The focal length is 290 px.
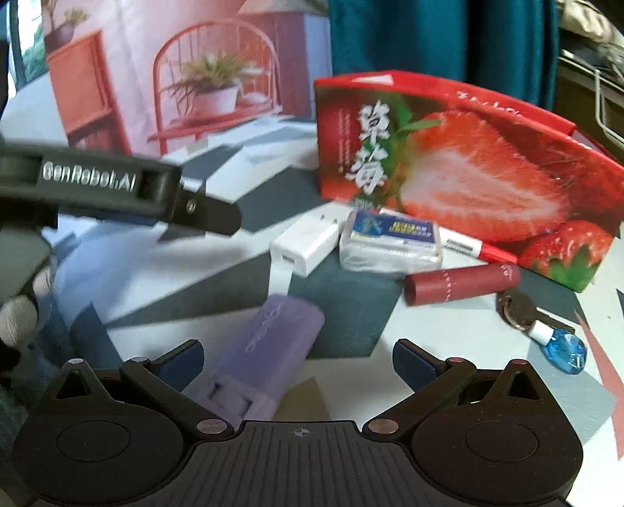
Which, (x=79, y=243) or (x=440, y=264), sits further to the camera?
(x=79, y=243)

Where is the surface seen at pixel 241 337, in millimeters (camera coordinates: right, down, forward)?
(-33, 38, 166)

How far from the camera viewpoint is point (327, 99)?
22.8 cm

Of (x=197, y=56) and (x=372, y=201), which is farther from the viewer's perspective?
(x=197, y=56)

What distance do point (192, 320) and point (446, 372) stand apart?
17.1 centimetres

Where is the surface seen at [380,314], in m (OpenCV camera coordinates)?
(0.056, 0.029, 0.192)

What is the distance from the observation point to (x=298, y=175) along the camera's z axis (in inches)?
13.95

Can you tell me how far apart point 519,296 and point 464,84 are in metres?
0.32

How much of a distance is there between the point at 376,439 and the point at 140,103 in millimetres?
1006

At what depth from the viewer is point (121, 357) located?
0.569 feet

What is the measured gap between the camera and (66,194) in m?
0.07

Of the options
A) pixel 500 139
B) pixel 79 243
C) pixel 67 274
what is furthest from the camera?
pixel 79 243

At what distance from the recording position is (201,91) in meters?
0.77

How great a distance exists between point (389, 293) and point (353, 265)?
35mm

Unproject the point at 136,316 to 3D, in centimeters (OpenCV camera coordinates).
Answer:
(-12.6, 3.4, 20.2)

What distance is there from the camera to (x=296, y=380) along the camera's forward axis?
0.529 feet

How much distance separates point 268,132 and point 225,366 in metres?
0.48

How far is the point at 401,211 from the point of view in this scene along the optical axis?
0.847 feet

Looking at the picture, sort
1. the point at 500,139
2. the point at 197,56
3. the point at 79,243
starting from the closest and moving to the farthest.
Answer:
1. the point at 500,139
2. the point at 79,243
3. the point at 197,56

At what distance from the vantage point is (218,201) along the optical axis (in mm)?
145

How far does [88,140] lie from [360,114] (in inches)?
36.29

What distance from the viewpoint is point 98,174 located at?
0.240ft

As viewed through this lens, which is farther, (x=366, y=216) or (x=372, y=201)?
(x=372, y=201)
